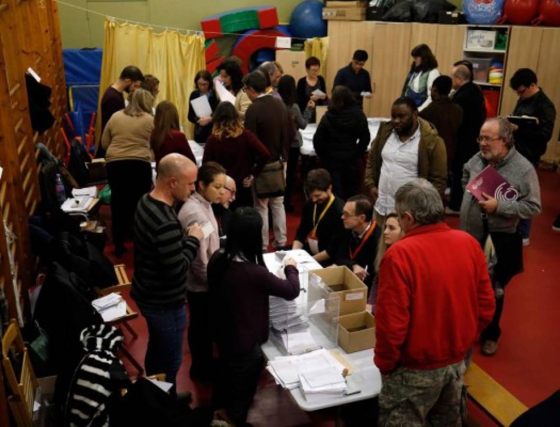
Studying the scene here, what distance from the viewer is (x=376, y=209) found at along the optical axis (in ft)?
15.3

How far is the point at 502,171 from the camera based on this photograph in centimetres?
365

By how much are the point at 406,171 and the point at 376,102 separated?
5.78 metres

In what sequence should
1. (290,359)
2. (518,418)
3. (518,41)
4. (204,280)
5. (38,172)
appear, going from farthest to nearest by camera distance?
(518,41)
(38,172)
(204,280)
(290,359)
(518,418)

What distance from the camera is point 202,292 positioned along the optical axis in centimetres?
350

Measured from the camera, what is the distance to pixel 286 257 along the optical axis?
3.24m

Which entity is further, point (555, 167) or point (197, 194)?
point (555, 167)

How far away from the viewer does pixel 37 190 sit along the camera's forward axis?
5.15m

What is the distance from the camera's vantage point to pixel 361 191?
6441 millimetres

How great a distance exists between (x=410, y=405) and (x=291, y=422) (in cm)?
110

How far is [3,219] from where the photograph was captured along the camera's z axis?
148 inches

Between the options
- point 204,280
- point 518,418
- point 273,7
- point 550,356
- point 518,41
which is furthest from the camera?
point 273,7

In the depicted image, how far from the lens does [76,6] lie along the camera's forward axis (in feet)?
30.8

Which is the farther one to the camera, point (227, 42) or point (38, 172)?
point (227, 42)

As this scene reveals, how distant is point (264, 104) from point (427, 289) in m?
3.14

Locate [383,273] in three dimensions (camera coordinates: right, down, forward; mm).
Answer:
(443, 259, 2449)

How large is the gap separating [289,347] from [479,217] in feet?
5.34

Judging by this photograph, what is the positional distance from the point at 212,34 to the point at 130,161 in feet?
16.8

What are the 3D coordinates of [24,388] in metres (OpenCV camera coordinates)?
(-1.28, 0.88, 2.87)

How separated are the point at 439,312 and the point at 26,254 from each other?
3.31 m

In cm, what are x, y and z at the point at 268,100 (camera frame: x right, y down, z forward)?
(-11, -102, 516)

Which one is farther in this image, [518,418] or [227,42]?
[227,42]

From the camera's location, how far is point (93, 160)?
695cm
